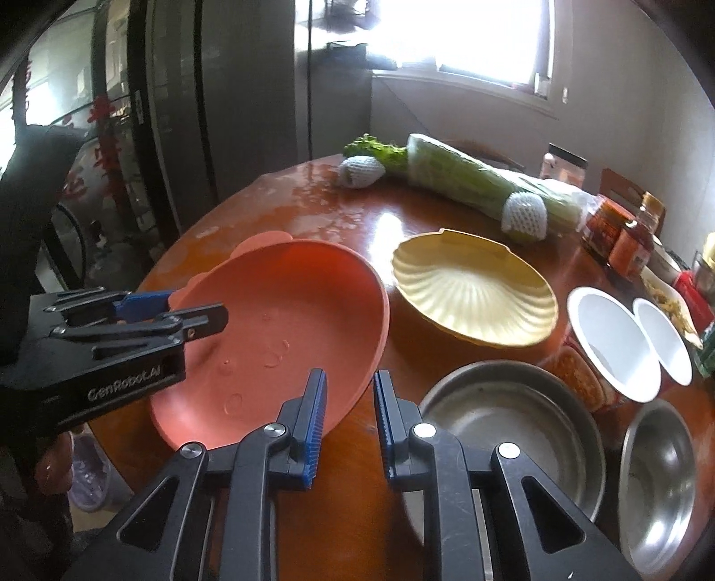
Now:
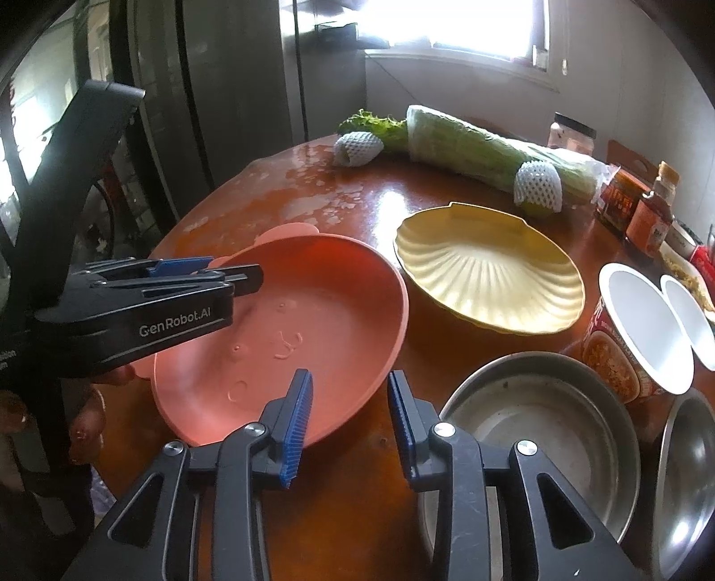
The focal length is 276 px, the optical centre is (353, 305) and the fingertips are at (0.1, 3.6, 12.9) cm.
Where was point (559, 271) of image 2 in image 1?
[535, 294]
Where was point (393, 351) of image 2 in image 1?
[377, 354]
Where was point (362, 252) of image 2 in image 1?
[349, 259]
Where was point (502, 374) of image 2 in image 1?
[477, 379]
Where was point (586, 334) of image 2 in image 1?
[557, 348]
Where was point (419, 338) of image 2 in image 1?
[403, 343]
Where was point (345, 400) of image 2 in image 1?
[337, 401]
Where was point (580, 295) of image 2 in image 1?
[552, 315]
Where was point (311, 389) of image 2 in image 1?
[326, 388]
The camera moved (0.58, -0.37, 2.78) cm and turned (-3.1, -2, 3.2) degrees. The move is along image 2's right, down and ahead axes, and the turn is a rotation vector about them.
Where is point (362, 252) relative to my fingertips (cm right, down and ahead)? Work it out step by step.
Match in image 1: (349, 259)
Lens distortion: small
With the camera's turn undone = (349, 259) rotated by (3.1, 2, -3.2) degrees = (356, 244)
Parallax in y = 244 − 252 = -8 px, too small to triangulate
Estimated depth ≈ 17.2 cm
Right of the camera = (x − centre x) × depth / focal length = (362 − 353) × 17.2 / 276 = 0.6 cm
Down from the camera = (y − centre y) × depth / focal length = (252 − 305) × 17.2 / 276 = -3.3 cm
Offset = (right, down, depth) − fingertips = (0.6, -3.3, 17.2) − (0.1, 3.6, 12.9) = (0.5, -6.9, 4.3) cm
Between the fingers? no
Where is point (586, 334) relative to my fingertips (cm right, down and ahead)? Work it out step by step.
Match in image 1: (557, 348)
Lens distortion: too large to triangulate
Estimated depth ≈ 14.2 cm
Right of the camera ≈ 16.4 cm
Down from the camera ≈ 2.0 cm
Offset = (right, down, depth) − fingertips = (16.4, 2.0, 14.2) − (0.1, 3.6, 12.9) = (16.3, -1.6, 1.3) cm
Between the fingers? no
